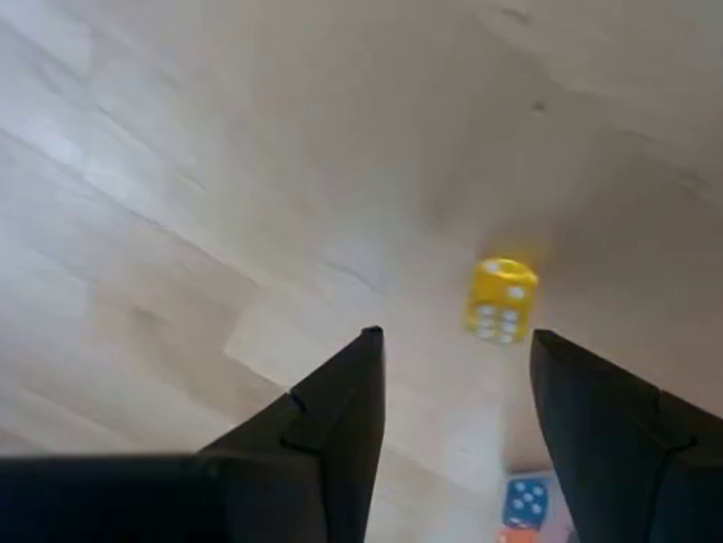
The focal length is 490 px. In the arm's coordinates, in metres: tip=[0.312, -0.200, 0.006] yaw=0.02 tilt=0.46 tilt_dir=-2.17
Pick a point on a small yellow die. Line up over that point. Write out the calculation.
Small yellow die: at (500, 301)
Where the gripper would land: (476, 315)
Gap right in the picture ≈ 0.005 m
Gap up in the picture ≈ 0.005 m
Picture right, in the arm's axes = (cos(yaw), sin(yaw)) = (cos(0.02), sin(0.02)) = (1.000, 0.020)
Picture up, in the arm's axes = (-sin(yaw), cos(yaw)) = (-0.020, 1.000)
Move = gap right * picture right + gap up * picture up = 0.005 * (1.000, 0.020) + 0.005 * (-0.020, 1.000) = (0.005, 0.005) m
New position = tip + move = (0.312, -0.200) + (0.005, 0.005) = (0.317, -0.195) m
Length of the move = sqrt(0.005^2 + 0.005^2) = 0.007 m
Already lined up (within 0.02 m)? 0.007 < 0.02, so yes
